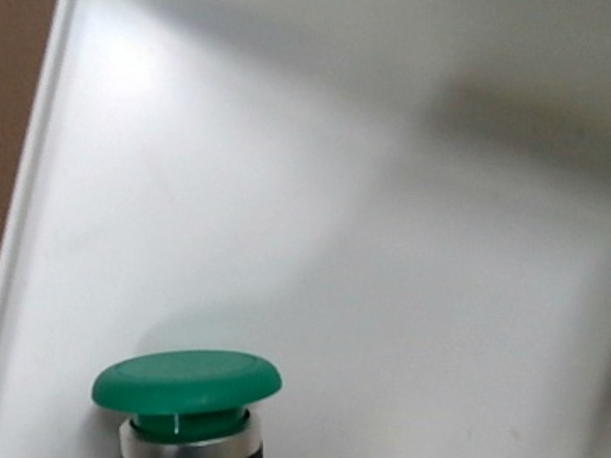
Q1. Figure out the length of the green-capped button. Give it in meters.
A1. 0.036 metres

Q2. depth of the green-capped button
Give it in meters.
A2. 0.127 metres

